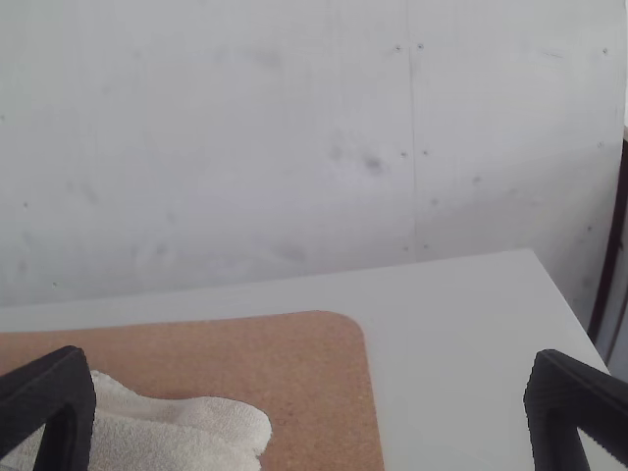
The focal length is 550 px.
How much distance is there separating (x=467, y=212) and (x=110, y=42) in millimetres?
583

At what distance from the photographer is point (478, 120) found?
0.728m

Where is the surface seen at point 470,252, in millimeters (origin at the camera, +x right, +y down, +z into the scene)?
(241, 8, 849)

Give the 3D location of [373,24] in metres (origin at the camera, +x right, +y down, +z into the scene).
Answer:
(0.068, -0.291, 0.646)

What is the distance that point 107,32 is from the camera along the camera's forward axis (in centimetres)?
61.5

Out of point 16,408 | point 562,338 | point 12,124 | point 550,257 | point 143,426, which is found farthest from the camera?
point 550,257

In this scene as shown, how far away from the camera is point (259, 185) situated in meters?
0.759

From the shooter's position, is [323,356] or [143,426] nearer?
[143,426]

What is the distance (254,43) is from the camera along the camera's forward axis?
0.649 metres

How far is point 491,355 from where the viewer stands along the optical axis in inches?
16.15

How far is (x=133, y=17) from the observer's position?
0.609 meters

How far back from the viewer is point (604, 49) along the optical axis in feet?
2.194

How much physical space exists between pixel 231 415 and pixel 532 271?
0.328 meters

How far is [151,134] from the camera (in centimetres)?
70.2

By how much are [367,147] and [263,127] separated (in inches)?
5.77

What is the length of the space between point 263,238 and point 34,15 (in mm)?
497

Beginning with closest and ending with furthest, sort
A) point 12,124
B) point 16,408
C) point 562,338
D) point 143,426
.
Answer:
point 16,408
point 143,426
point 562,338
point 12,124

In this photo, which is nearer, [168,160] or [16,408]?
[16,408]

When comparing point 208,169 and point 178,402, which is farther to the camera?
point 208,169

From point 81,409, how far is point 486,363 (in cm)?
36.3

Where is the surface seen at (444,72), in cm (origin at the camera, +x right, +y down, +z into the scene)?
(16.9, -24.0, 68.7)

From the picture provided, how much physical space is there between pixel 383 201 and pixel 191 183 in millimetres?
278

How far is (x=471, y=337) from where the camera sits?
43.5 centimetres
